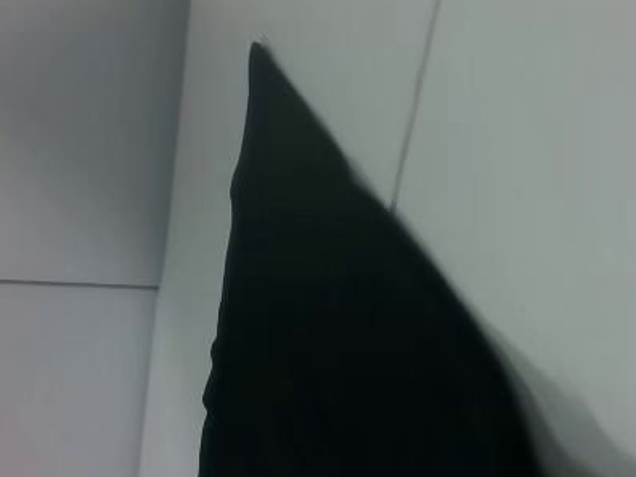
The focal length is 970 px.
Prompt: Pick the farther one: the surface at (206,387) or the surface at (479,130).
Response: surface at (206,387)

Prompt: depth from camera for the surface at (346,320)
Answer in metres. Number only.
Response: 0.430

Prompt: Say how far the surface at (481,437) is from the surface at (175,31). Answer in metres. Number only.
Response: 0.724

Prompt: Depth to the surface at (175,31), please. Answer in metres. Number only.
Response: 0.948

Prompt: What is the distance between the camera and the surface at (481,437) in metres? Number only.
Response: 0.299

Prompt: Compare the surface at (50,378) with the surface at (217,411): which one is closer to the camera?
Response: surface at (217,411)

Prompt: Determine the distance from the surface at (346,320) to the surface at (206,387). Answer in metres. Number only.
Response: 0.321

